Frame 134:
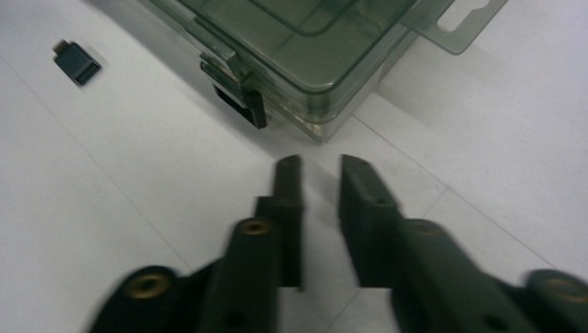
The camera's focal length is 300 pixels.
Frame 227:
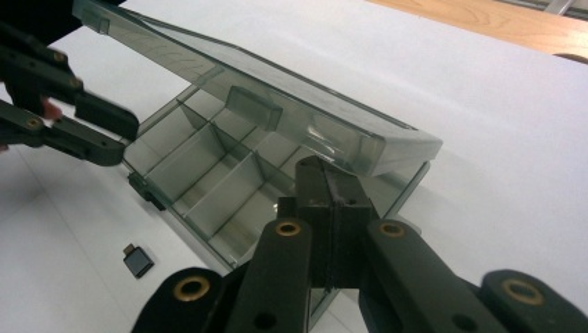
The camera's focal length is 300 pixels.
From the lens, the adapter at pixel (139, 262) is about 214 mm away.
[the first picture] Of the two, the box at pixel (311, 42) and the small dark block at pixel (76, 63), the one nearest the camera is the box.
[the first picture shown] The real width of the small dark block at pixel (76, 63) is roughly 15 mm.
